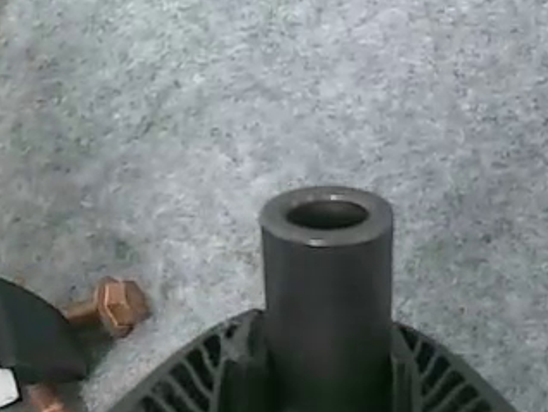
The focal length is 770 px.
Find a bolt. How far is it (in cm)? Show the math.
Pixel: (119, 305)
Opposite edges: (92, 325), (139, 287)
Size in pixels = √((139 - 92)² + (325 - 287)²) = 60 px
True size ≈ 1.9 cm
Depth = focal length · true size / size in pixels = 770 · 1.9 / 60 = 24.4 cm
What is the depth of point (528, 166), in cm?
26.2
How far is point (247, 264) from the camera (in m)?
0.265
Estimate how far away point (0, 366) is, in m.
0.205
